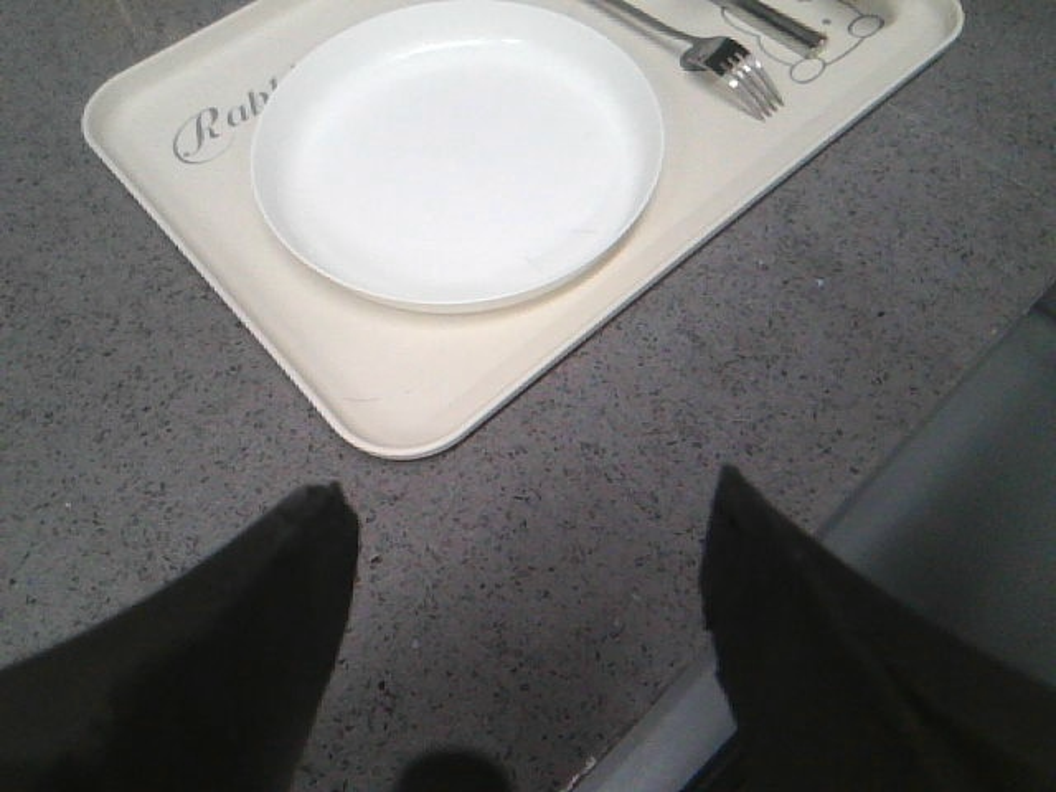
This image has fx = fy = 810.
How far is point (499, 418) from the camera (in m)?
0.315
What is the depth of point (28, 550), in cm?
29.5
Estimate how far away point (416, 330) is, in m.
0.335
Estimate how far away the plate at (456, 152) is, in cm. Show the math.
Actual size ≈ 18.3 cm
Opposite edges: (251, 155), (662, 155)
Size in the image = 662 - 251 = 411 px
Distance from the camera = focal length × actual size / size in the image = 810 × 18.3 / 411 = 36.1 cm
